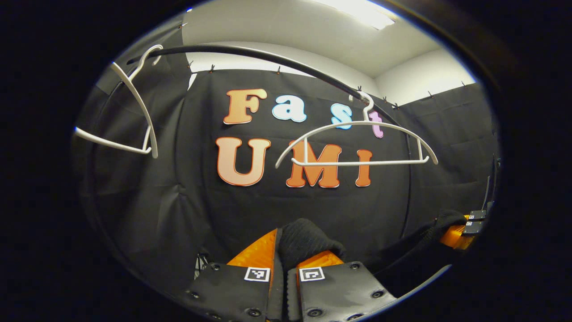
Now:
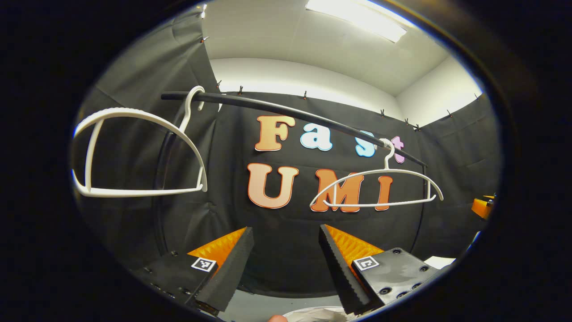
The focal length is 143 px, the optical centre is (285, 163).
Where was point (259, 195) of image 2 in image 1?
[230, 171]
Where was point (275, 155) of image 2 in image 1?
[245, 128]
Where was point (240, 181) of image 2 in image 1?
[209, 158]
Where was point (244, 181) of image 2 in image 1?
[213, 158]
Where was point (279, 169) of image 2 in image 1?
[250, 141]
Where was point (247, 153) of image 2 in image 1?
[216, 128]
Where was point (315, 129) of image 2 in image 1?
[288, 101]
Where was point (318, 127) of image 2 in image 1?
[292, 99]
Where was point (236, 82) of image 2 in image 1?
[208, 62]
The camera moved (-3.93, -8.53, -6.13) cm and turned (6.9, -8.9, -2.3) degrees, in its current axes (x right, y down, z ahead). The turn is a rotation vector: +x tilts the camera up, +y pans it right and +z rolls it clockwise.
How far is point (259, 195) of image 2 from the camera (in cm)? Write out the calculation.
Match in image 1: (230, 171)
Lens distortion: small
Without the rotation = (230, 171) rotated by (-6.9, 8.9, 2.3) degrees = (253, 186)
Parallax in y = 186 − 195 = -9 px, too small to triangulate
Depth ≈ 88.3 cm
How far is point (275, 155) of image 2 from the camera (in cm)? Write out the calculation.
Match in image 1: (245, 128)
Lens distortion: too large to triangulate
Depth ≈ 93.5 cm
